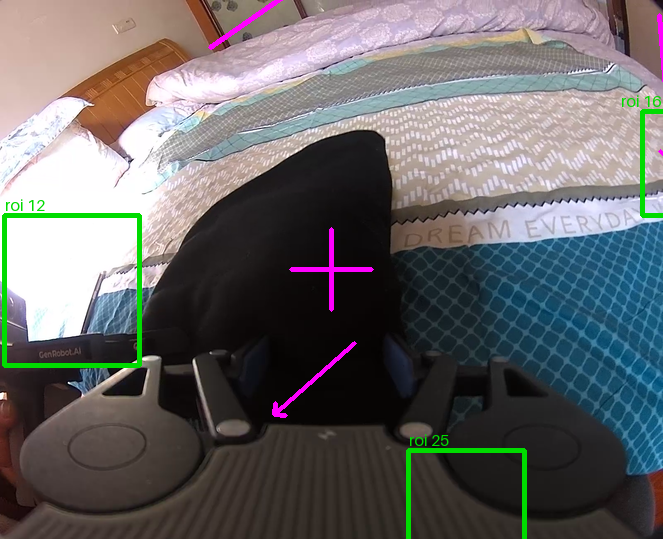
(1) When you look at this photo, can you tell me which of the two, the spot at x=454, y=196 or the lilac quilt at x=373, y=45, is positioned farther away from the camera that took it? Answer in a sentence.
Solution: Of the pair the spot at x=454, y=196 and the lilac quilt at x=373, y=45, the one farther out is the lilac quilt at x=373, y=45.
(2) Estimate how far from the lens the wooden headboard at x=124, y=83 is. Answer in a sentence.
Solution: From where the picture was taken, the wooden headboard at x=124, y=83 is about 1093mm away.
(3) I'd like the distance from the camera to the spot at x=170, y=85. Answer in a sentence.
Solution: From where the picture was taken, the spot at x=170, y=85 is about 1011mm away.
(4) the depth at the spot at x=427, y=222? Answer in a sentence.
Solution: The distance between the lens and the spot at x=427, y=222 is 264mm.
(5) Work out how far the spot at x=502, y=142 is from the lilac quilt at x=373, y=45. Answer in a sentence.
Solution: From the spot at x=502, y=142 to the lilac quilt at x=373, y=45 it is 767mm.
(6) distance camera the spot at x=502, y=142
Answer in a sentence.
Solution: Along the camera's viewing axis, the spot at x=502, y=142 is 304mm out.
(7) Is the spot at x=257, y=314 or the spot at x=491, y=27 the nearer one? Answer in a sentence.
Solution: Depth-wise, of the spot at x=257, y=314 and the spot at x=491, y=27, the nearer is the spot at x=257, y=314.
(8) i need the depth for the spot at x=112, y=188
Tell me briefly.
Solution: The spot at x=112, y=188 appears at a camera distance of 811mm.
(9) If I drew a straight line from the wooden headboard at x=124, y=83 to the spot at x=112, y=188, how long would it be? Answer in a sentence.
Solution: The straight-line distance between the wooden headboard at x=124, y=83 and the spot at x=112, y=188 is 782mm.
